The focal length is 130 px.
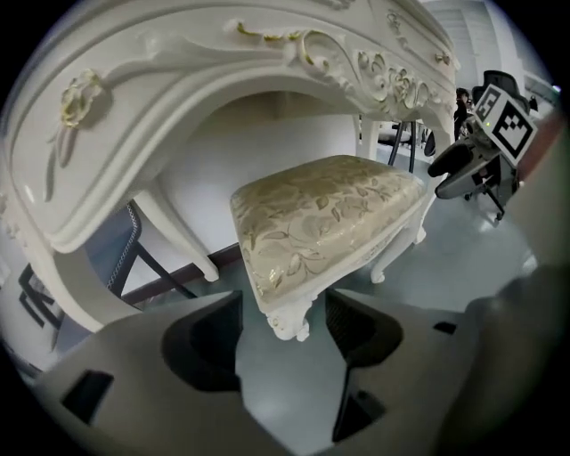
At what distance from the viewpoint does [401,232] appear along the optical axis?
0.808ft

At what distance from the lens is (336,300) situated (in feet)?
0.25

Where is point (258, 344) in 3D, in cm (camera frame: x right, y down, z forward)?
(-7.0, 31.9, 29.4)

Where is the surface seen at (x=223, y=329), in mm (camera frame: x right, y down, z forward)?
(-32, 54, 57)

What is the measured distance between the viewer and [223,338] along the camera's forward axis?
0.06 m

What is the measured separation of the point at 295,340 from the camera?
0.29 meters

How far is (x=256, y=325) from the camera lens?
0.33 metres

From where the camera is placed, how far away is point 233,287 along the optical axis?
43.4 centimetres

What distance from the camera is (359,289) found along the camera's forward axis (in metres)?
0.34

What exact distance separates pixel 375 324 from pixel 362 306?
14 millimetres

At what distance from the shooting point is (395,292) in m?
0.31

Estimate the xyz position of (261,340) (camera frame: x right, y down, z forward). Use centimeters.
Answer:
(-6.3, 31.1, 30.1)

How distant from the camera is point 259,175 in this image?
0.43 m
